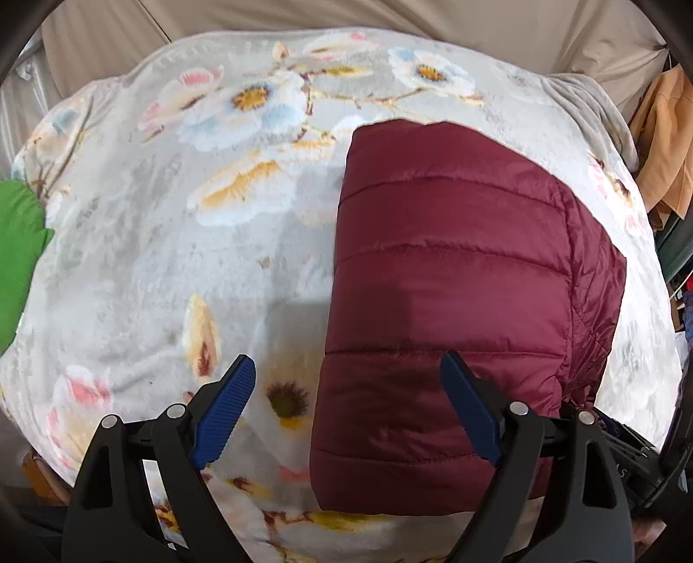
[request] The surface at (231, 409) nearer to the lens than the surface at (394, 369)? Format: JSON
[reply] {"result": true}
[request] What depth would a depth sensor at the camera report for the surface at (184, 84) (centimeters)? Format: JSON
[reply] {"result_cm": 35.1}
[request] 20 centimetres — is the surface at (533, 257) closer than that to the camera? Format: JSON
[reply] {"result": true}
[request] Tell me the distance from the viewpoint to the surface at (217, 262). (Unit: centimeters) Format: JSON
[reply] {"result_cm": 23.9}
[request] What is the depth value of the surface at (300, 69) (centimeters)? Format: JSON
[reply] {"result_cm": 34.6}
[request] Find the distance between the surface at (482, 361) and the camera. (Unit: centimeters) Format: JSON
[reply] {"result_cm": 12.0}
